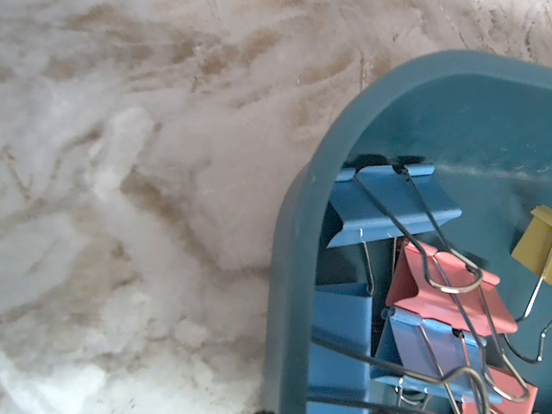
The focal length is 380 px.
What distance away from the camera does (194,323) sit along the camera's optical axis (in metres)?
0.137

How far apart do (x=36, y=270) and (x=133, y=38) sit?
7.5 cm

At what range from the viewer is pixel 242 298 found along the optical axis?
0.462 ft

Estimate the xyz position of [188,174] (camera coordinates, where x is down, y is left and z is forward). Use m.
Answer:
(-0.010, 0.029, 0.136)

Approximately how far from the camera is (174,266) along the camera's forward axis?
0.136 metres

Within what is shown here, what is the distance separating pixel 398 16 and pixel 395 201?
7.7 cm

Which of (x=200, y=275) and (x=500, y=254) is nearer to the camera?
(x=200, y=275)

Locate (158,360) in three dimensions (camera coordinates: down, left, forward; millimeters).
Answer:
(49, 39, 134)

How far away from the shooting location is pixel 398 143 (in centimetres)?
13.5

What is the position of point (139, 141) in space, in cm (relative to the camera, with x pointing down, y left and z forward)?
(-2.0, 4.4, 13.3)

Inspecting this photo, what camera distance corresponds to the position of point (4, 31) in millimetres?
124

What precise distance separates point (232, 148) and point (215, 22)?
1.64 inches

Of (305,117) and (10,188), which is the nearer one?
(10,188)

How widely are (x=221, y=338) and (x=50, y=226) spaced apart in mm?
64

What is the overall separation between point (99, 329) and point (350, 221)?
0.088 m

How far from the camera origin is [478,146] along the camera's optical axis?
138 millimetres

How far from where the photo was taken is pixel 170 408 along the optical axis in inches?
5.34

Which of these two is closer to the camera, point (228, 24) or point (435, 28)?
point (228, 24)

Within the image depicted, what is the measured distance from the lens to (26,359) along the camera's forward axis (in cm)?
12.6

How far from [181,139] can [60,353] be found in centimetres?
7.4

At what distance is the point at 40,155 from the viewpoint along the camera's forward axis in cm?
12.6
